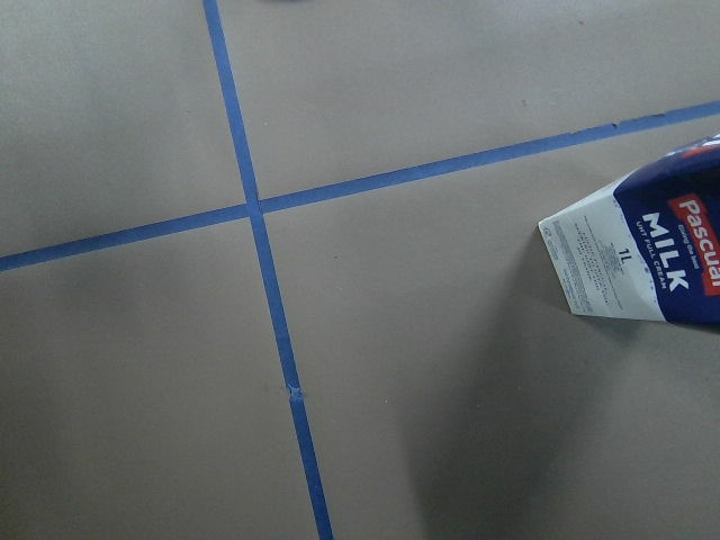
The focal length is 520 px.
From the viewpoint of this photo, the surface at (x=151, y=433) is 366 mm away.
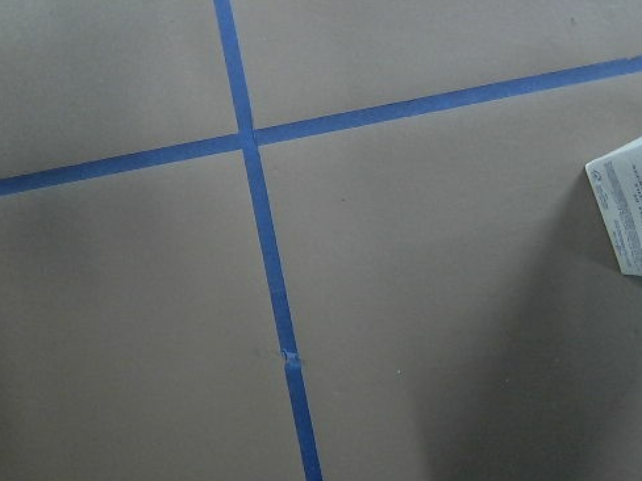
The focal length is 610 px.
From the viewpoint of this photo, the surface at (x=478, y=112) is 360 mm away.
